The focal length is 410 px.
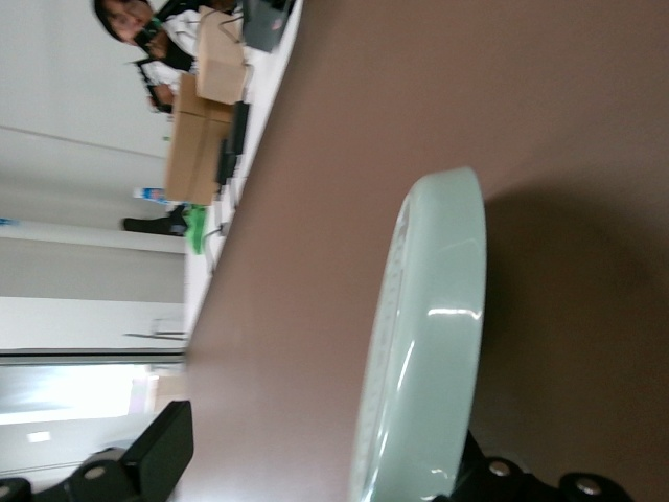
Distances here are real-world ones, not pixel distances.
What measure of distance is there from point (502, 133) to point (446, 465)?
0.18 m

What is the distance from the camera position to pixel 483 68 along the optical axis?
0.790ft

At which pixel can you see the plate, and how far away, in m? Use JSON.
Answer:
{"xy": [434, 334], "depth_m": 0.116}

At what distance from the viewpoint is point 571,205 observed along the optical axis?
0.18m

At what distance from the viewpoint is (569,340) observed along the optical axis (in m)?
0.18

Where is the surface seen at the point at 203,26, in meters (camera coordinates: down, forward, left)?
(-0.545, 0.956, 0.320)

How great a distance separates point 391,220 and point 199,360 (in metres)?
0.88

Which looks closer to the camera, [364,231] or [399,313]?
[399,313]

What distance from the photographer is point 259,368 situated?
58.0 centimetres

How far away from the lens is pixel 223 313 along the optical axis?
835 mm

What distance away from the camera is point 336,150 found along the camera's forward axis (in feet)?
1.38

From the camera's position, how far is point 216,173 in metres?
0.96

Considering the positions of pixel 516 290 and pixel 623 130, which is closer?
pixel 623 130

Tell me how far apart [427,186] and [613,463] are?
0.13 metres

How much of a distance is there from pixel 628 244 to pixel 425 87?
0.18 metres

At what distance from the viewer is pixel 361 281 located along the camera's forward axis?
1.141ft

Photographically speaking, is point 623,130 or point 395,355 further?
point 623,130

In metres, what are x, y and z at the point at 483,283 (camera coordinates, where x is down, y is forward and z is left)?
(0.008, 0.119, -0.043)
